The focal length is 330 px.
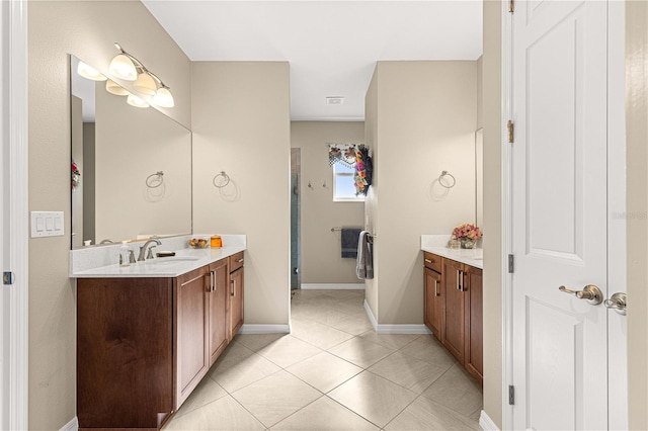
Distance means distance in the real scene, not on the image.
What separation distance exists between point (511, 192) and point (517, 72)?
0.54 m

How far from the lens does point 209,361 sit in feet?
7.52

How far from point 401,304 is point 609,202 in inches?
99.3

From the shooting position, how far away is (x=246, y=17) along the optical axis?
266 cm

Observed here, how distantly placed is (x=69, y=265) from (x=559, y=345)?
230 centimetres

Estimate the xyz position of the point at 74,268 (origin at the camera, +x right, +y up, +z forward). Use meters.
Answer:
(-1.34, -0.29, 1.78)

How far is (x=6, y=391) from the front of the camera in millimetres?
1421

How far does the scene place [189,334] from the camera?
6.47 feet

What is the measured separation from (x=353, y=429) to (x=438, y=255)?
1578 millimetres

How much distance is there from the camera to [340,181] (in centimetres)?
545

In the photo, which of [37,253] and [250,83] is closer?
[37,253]

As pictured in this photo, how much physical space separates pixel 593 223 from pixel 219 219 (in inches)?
118

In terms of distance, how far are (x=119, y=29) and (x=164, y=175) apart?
1.09 meters

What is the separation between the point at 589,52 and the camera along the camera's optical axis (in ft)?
3.56

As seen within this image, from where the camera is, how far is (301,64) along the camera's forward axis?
3.42 metres

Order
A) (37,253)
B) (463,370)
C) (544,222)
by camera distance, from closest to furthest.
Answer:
(544,222) → (37,253) → (463,370)

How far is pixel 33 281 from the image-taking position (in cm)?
153

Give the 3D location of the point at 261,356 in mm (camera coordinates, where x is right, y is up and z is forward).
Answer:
(-518, -1175, 2762)

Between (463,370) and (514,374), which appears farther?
(463,370)

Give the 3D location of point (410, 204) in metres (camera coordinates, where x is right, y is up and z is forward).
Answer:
(0.87, 0.11, 3.34)

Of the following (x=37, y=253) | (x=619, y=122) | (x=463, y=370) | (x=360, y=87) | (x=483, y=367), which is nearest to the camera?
(x=619, y=122)

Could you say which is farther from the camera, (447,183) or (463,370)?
(447,183)

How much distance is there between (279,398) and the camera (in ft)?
6.97
